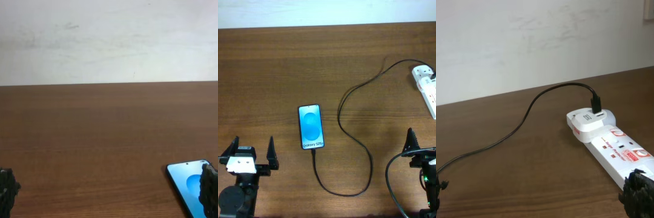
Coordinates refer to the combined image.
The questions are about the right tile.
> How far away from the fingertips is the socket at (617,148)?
0.245 m
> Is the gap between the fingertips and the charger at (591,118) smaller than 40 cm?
yes
